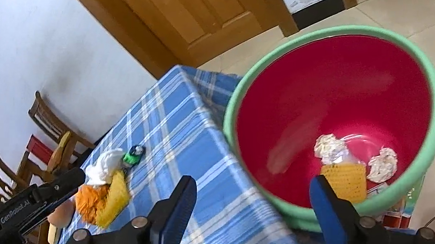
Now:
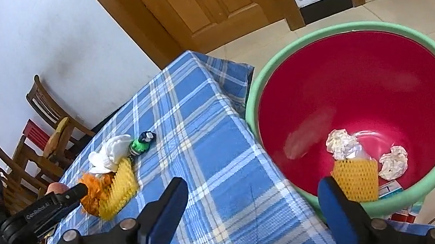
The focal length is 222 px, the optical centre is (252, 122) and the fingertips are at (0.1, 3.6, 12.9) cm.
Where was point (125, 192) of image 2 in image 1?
[118, 202]
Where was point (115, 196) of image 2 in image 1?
[110, 206]
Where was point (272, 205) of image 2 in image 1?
[240, 211]
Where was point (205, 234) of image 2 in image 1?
[184, 238]
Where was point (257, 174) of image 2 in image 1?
[228, 183]
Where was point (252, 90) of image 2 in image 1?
[231, 101]
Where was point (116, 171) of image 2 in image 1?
[110, 183]
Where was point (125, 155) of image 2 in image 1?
[118, 167]
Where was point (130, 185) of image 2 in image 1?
[122, 195]
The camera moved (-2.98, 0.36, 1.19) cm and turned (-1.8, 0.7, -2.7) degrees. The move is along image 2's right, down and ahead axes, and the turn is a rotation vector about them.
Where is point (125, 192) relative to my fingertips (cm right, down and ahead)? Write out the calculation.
In image 1: (118, 202)
Lens distortion: too large to triangulate
Depth ≈ 23.0 cm
Right of the camera ≈ -15.6 cm
Down from the camera ≈ 8.6 cm
From the fingertips = (right, down, depth) − fingertips = (-15.6, 8.6, 23.0) − (0.1, 3.6, 12.9) = (-15.7, 5.0, 10.1) cm
Between the fingers? no
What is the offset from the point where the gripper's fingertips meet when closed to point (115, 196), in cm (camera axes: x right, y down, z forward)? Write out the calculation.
In image 1: (110, 206)
Lens distortion: too large to triangulate
Depth ≈ 23.4 cm
Right of the camera ≈ -17.6 cm
Down from the camera ≈ 9.5 cm
From the fingertips = (right, down, depth) − fingertips = (-17.6, 9.5, 23.4) − (0.1, 3.6, 12.9) = (-17.7, 5.9, 10.5) cm
Between the fingers? no
